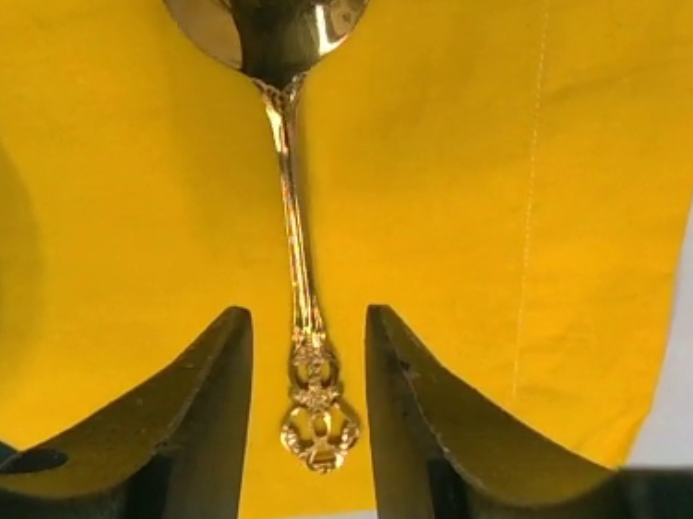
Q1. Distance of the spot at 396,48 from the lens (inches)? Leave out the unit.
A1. 6.1

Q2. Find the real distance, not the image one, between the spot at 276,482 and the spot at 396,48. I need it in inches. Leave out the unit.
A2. 6.3

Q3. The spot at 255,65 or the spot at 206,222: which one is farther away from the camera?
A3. spot at 206,222

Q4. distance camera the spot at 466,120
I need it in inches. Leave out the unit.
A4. 6.6

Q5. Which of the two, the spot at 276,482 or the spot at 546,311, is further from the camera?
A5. spot at 276,482

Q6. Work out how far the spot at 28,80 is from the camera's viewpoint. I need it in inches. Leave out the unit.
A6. 6.0

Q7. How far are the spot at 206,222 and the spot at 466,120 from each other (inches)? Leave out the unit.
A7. 2.7

